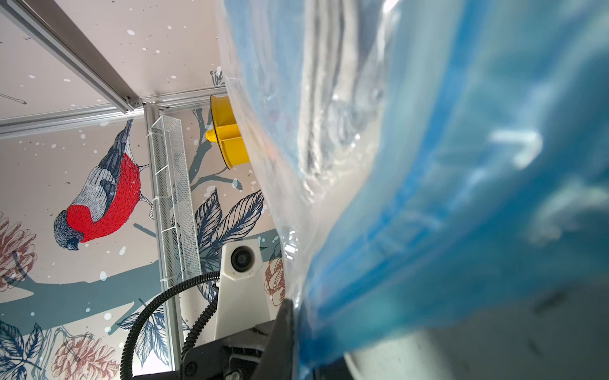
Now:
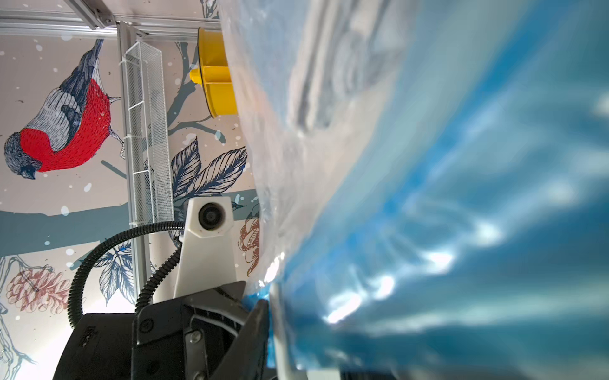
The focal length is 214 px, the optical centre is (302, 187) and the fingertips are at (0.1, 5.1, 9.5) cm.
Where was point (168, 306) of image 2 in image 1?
[209, 348]
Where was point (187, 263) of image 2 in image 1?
[224, 306]
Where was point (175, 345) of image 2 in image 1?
out of view
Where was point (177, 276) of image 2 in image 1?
[216, 320]
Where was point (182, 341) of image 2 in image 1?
out of view
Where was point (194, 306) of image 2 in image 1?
[231, 345]
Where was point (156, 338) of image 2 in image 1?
out of view
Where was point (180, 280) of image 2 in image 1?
[218, 323]
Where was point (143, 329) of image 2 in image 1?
[188, 373]
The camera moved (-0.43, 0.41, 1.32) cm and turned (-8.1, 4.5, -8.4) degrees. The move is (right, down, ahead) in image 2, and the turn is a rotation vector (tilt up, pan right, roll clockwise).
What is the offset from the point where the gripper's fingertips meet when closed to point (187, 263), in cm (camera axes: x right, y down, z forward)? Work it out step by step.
Match in image 1: (224, 306)
Lens distortion: small
Without the rotation = (224, 306) rotated by (8.1, -4.5, 8.4) degrees = (196, 259)
Shift in x = 196 - 187 = 9 px, too small to triangulate
Estimated depth ~ 18.0 cm
Right of the camera ~ -9.7 cm
Down from the camera ~ 6.0 cm
From the fingertips = (right, down, depth) - fingertips = (-9.7, 6.0, 18.0) - (0.1, 5.1, 9.5) = (-9.8, 0.9, 8.5) cm
Would closing now pinch that exact spot? no
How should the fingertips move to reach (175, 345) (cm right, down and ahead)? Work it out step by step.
Match in image 1: out of view, so can't triangulate
Estimated depth ~ 14.7 cm
Right of the camera ~ -8.7 cm
Down from the camera ~ 10.2 cm
From the fingertips = (right, down, depth) - fingertips = (-8.7, 10.2, 14.7) - (0.1, 5.1, 9.5) = (-8.8, 5.1, 5.2) cm
Would closing now pinch that exact spot? no
